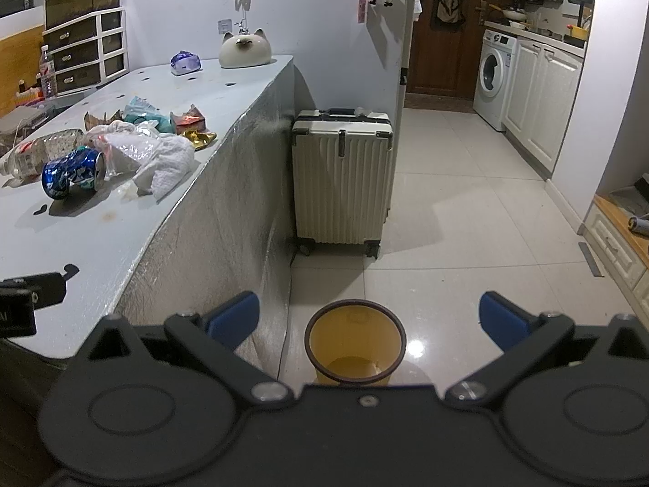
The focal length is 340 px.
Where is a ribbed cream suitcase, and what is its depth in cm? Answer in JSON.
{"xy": [342, 149], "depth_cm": 113.5}
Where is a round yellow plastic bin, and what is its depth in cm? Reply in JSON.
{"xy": [355, 341], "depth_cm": 96.5}
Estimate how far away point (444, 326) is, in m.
1.139
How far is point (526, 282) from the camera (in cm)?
132.5
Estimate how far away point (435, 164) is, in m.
2.153
